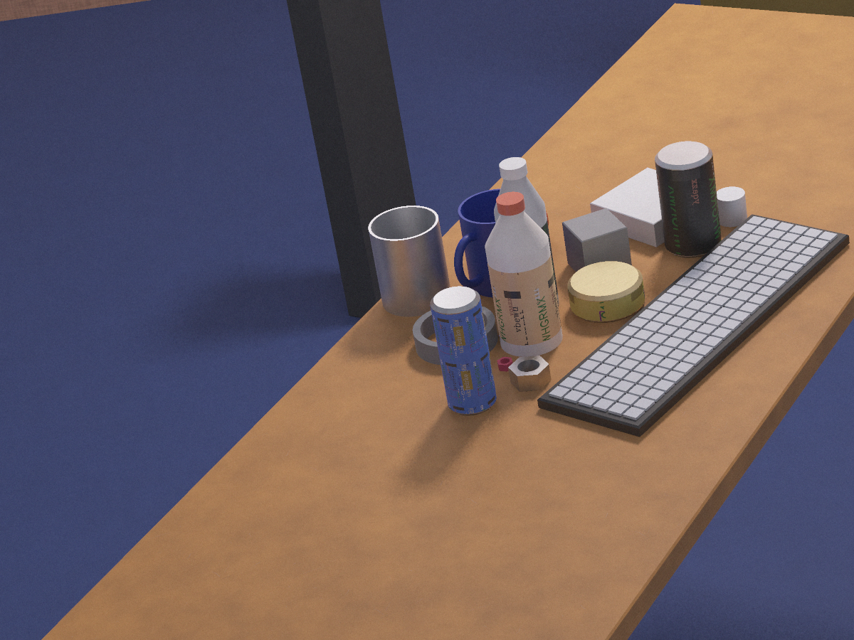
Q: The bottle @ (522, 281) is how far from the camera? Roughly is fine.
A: 8 ft
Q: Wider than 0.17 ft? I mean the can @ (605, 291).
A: Yes
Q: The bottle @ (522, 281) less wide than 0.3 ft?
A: Yes
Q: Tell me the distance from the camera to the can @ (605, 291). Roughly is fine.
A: 9 ft
